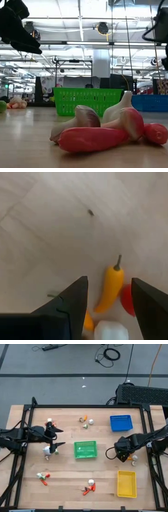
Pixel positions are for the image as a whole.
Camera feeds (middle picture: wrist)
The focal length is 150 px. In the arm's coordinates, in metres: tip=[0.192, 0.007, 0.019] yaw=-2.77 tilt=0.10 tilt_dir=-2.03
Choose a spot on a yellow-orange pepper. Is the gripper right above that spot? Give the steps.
Yellow-orange pepper: at (109, 288)
Going straight down, the gripper lands at: (107, 269)
Error right in the image ≈ 0.003 m
Error up in the image ≈ -0.016 m
Image right, in the arm's axes = (cos(yaw), sin(yaw)) = (cos(-2.77), sin(-2.77)) = (-0.932, -0.363)
Image up, in the arm's axes = (-sin(yaw), cos(yaw)) = (0.363, -0.932)
Move = error right × image right + error up × image up = 0.003 × (-0.932, -0.363) + (-0.016) × (0.363, -0.932) = (-0.009, 0.014) m
Goal = tip + move = (0.192, 0.007) + (-0.009, 0.014) = (0.183, 0.021) m
Distance to move = √((-0.009)² + 0.014²) = 0.017 m
Lined up (within 0.02 m)? 0.017 < 0.02, so yes
